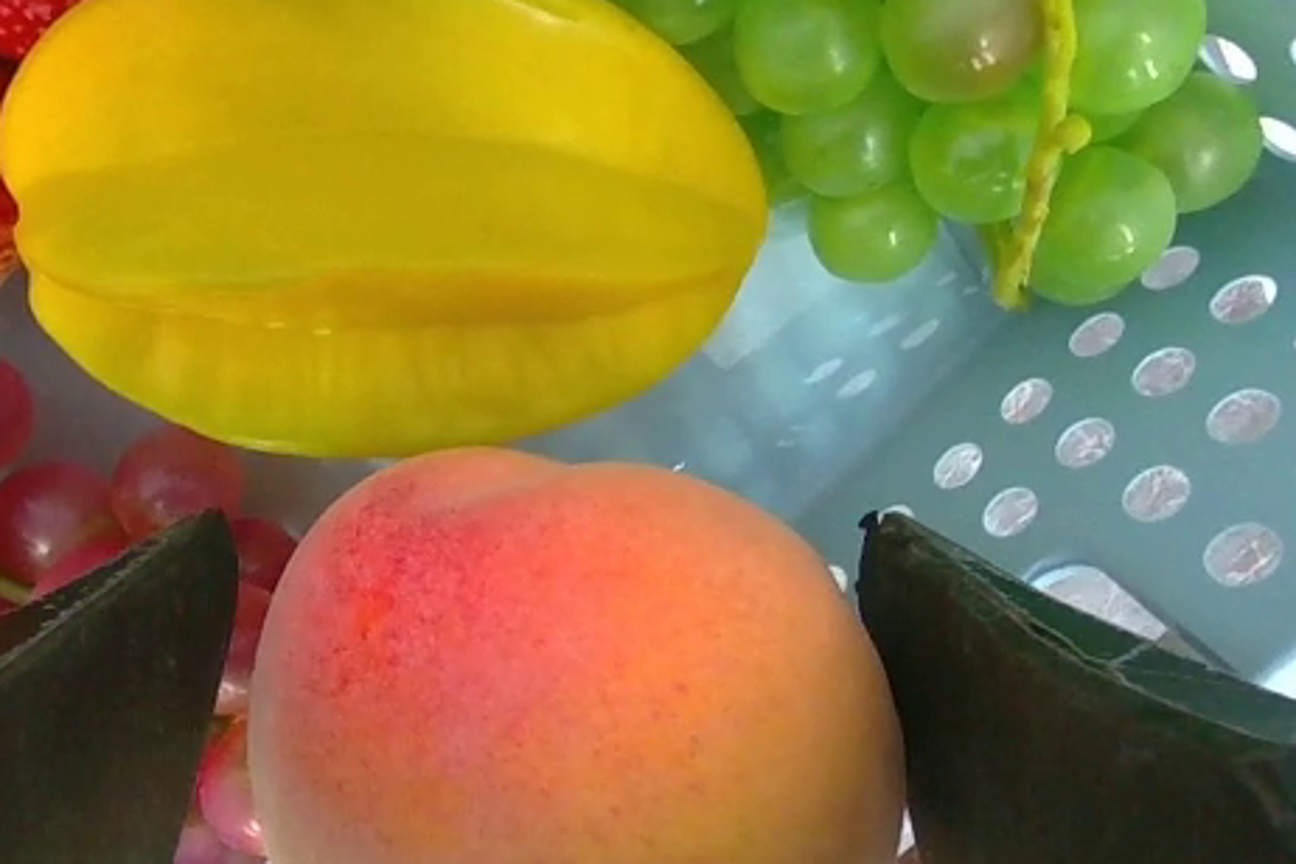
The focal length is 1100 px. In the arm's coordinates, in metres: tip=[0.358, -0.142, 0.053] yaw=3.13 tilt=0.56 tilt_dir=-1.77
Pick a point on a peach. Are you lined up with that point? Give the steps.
Peach: pixel (573, 767)
Where the gripper would land: (541, 528)
Gap right in the image: about -0.003 m
Gap up in the image: about 0.005 m, after correcting for the viewing angle (in raw pixels, the point is below the landing spot)
Image right, in the arm's axes = (cos(yaw), sin(yaw)) = (cos(3.13), sin(3.13)) = (-1.000, 0.012)
Image up, in the arm's axes = (-sin(yaw), cos(yaw)) = (-0.012, -1.000)
Move = gap right * image right + gap up * image up = -0.003 * (-1.000, 0.012) + 0.005 * (-0.012, -1.000) = (0.003, -0.005) m
Target = tip + move = (0.358, -0.142) + (0.003, -0.005) = (0.361, -0.147) m
Distance to move = sqrt(0.003^2 + (-0.005)^2) = 0.006 m
Lined up (within 0.02 m)? 0.006 < 0.02, so yes
